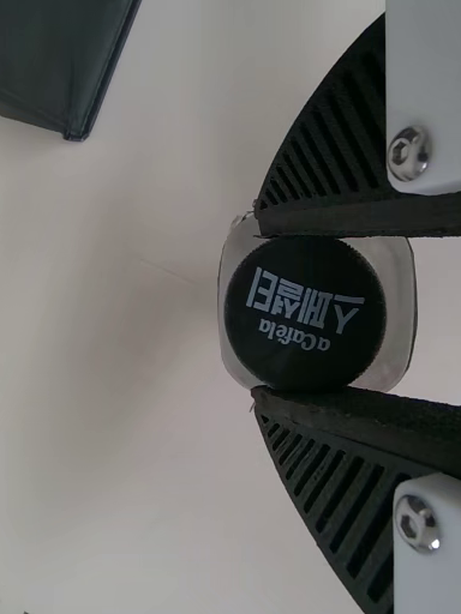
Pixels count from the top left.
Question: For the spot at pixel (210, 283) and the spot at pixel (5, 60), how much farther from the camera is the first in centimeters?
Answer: 6.9 cm.

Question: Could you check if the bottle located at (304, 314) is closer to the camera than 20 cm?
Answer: Yes.

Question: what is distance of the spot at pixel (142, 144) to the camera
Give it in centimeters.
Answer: 32.3 cm.

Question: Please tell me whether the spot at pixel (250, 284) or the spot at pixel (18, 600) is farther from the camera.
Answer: The spot at pixel (18, 600).

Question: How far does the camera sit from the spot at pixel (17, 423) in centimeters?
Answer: 36.3 cm.

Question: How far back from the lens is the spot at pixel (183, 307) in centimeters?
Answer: 32.4 cm.

